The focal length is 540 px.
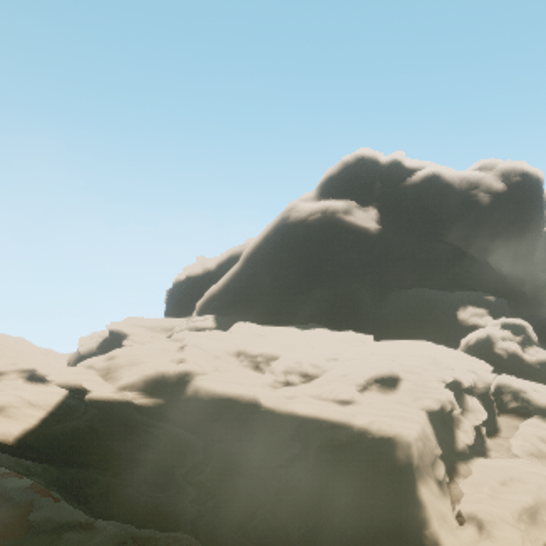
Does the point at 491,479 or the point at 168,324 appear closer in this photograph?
the point at 491,479

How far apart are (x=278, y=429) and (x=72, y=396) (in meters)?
12.9

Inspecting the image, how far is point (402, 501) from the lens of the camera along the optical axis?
23784 millimetres

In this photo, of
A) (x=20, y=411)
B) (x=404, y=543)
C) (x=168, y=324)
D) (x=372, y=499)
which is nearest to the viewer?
(x=404, y=543)

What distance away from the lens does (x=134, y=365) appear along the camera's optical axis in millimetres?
34949

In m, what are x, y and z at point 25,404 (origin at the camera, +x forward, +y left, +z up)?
(35.90, 15.06, -8.52)

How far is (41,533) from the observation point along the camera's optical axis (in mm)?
49841

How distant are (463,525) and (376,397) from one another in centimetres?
900

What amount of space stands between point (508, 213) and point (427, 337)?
88.4ft

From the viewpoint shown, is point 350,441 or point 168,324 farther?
point 168,324

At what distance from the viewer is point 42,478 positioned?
3838 cm

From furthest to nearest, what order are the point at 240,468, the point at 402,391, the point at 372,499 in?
the point at 402,391 → the point at 240,468 → the point at 372,499

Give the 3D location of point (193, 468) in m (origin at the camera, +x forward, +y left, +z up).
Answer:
(30.47, 4.47, -11.22)

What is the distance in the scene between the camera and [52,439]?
1301 inches

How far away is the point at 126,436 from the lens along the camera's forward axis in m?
32.6

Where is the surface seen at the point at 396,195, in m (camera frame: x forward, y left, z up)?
(77.88, -17.93, 10.82)

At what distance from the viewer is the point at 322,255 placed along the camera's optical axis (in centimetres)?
6746

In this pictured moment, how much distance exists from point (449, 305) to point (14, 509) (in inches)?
1951

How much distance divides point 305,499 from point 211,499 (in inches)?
259

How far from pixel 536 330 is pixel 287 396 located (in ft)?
138

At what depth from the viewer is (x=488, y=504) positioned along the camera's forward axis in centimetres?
2439

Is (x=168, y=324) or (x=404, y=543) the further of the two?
(x=168, y=324)

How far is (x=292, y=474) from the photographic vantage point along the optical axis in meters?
27.1
